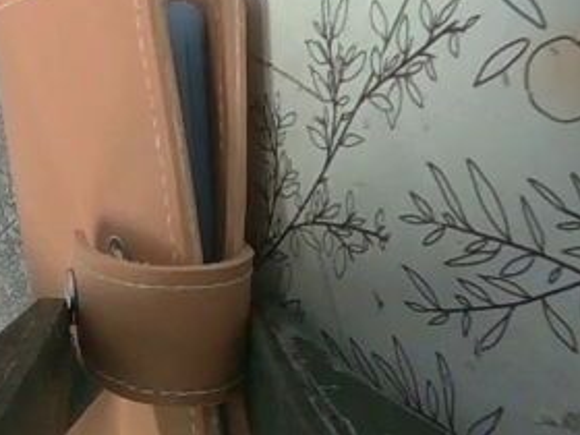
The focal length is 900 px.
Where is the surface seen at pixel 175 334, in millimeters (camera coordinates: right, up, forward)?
(-18, -18, 139)

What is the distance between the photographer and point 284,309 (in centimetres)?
15.0

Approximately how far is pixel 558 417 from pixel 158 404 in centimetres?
6.5

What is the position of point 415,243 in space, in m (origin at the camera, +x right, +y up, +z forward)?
(0.016, -0.003, 0.122)

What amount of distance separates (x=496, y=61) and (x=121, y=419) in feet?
0.318

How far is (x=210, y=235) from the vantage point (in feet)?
0.480

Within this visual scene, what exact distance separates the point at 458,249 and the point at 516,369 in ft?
0.053

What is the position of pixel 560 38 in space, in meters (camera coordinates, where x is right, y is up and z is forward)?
(0.028, 0.019, 0.099)

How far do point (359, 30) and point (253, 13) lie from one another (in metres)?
0.025

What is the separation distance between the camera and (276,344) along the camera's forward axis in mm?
123

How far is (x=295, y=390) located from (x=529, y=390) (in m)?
0.028

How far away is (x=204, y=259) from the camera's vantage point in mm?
146

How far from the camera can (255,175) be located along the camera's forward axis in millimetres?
150

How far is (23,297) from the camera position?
265 millimetres

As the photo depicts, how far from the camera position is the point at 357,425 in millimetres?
94

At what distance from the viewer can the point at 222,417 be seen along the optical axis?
0.152 meters

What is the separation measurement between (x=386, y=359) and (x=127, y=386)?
1.70 inches

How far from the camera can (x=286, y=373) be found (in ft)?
0.363
